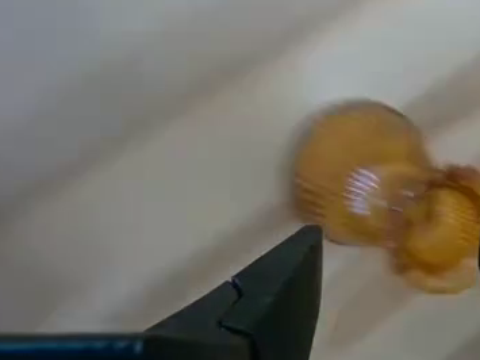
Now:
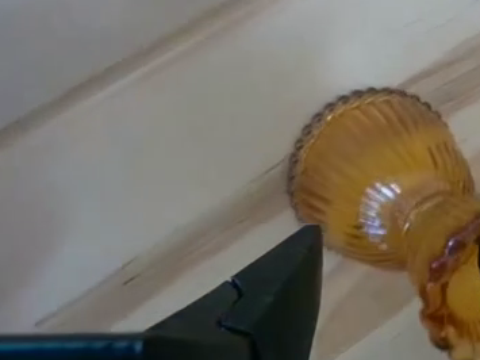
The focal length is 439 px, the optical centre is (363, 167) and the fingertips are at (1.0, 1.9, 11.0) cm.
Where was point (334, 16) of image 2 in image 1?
[335, 63]
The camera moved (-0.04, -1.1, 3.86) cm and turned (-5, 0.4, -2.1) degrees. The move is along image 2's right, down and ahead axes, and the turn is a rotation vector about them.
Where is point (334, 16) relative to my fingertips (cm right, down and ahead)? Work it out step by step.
Match in image 1: (335, 63)
Lens distortion: small
With the camera's turn undone = (335, 63) rotated by (5, -0.4, 2.1) degrees = (336, 20)
Disparity in y = 20 - 16 = 4 px, too small to triangulate
Depth ≈ 15.7 cm
Right of the camera = (x - centre x) * depth / focal length = (334 - 363) * 15.7 / 439 = -1.0 cm
Down from the camera = (y - centre y) * depth / focal length = (16 - 167) * 15.7 / 439 = -5.4 cm
Offset = (right, down, depth) - fingertips = (-1.0, -5.4, 15.7) - (1.0, 1.9, 11.0) = (-2.0, -7.3, 4.7) cm
Between the fingers? no
